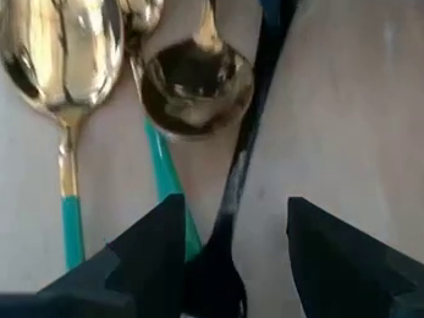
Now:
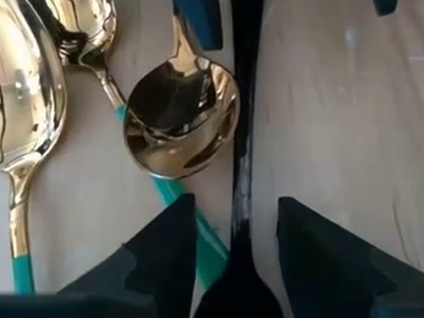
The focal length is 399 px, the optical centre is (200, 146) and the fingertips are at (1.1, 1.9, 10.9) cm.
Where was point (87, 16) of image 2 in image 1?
out of view
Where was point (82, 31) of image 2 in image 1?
[131, 9]
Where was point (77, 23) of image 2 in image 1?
[127, 1]
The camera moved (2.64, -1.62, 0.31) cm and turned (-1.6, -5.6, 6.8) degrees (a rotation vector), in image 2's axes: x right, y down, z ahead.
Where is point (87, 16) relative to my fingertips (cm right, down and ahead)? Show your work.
In image 1: out of view, so can't triangulate
Estimated depth ≈ 13.4 cm
Right of the camera = (x - centre x) * depth / focal length = (87 - 200) * 13.4 / 399 = -3.8 cm
Down from the camera = (y - centre y) * depth / focal length = (16 - 146) * 13.4 / 399 = -4.4 cm
From the fingertips = (right, down, depth) - fingertips = (-3.8, -4.4, 13.4) - (1.1, 1.9, 10.9) = (-4.9, -6.3, 2.5) cm
Between the fingers? no
